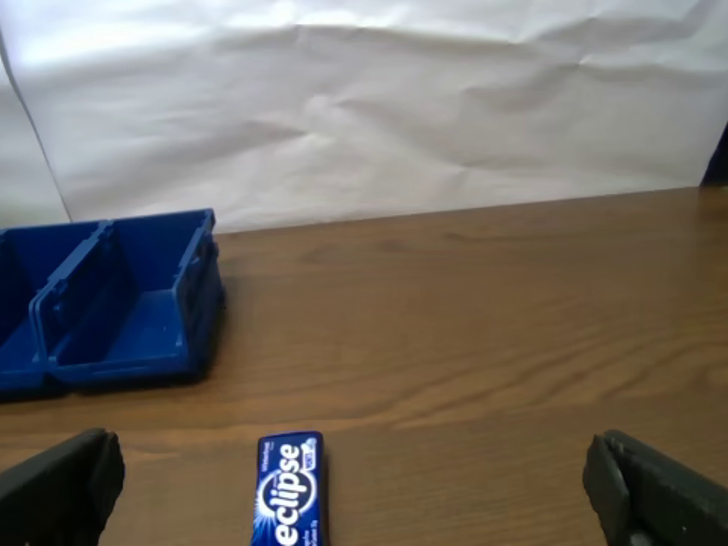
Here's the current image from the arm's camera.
[request] How far are the blue pack at (288, 508) and the surface at (141, 170) from each other, in inches?
[reply] 18 in.
[request] How far are the surface at (592, 100) and the surface at (296, 196) from each other, in inches?
[reply] 15 in.
[request] How far are the surface at (334, 96) and the surface at (200, 117) from each other, in inches?
[reply] 6 in.
